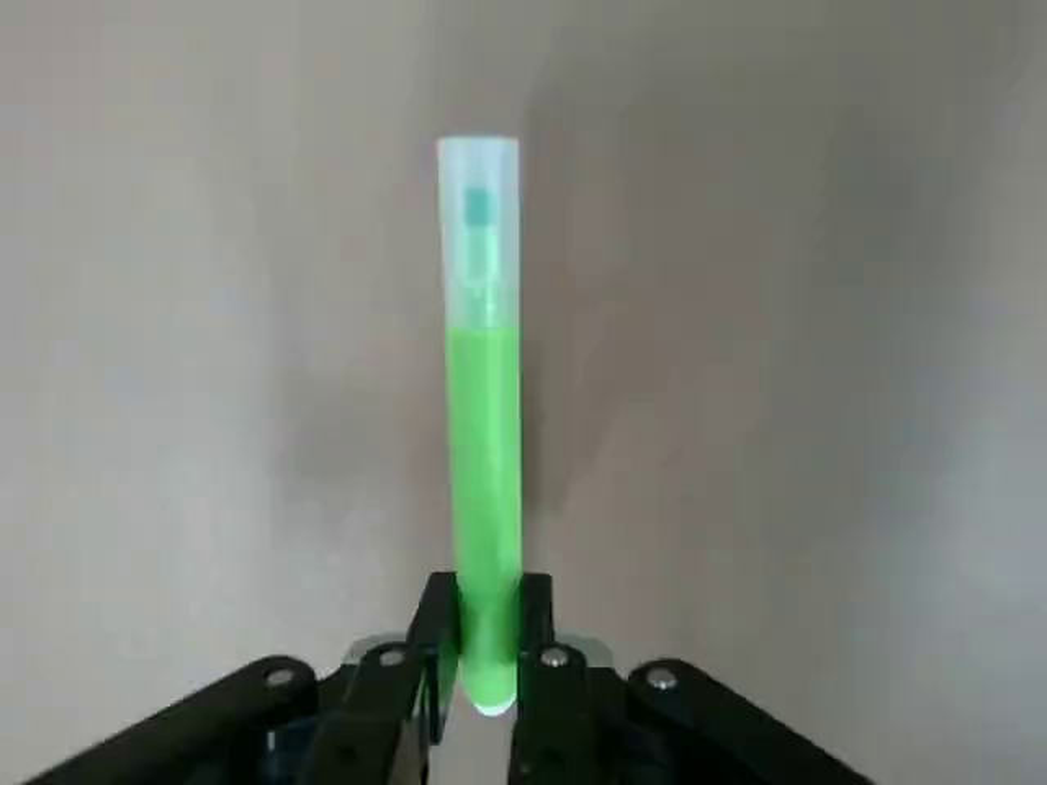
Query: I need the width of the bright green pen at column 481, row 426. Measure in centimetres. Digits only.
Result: 1.5
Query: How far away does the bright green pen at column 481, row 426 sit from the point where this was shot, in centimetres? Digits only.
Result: 12.7
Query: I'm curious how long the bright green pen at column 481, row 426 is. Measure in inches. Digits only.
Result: 4.8
